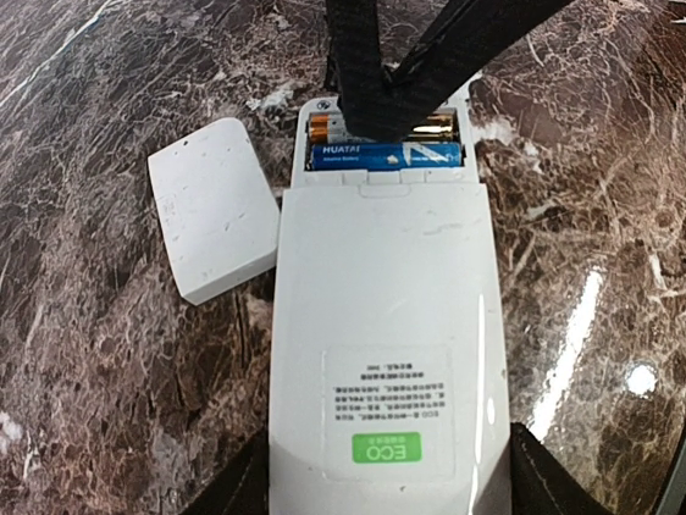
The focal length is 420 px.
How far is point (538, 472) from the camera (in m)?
0.069
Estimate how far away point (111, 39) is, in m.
0.176
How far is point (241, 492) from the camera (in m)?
0.069
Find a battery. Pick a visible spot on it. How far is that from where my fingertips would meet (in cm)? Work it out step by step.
Where the fingertips would meet: at (390, 450), depth: about 9.2 cm
Battery: at (339, 156), depth: about 11.6 cm
Forward = object depth - fingertip depth = 11.6 - 9.2 = 2.4 cm
Right of the fingertips: about -1.4 cm
Down from the fingertips: about -7.4 cm
Straight-line distance = sqrt(forward^2 + right^2 + down^2) = sqrt(2.4^2 + (-1.4)^2 + (-7.4)^2) = 7.9 cm
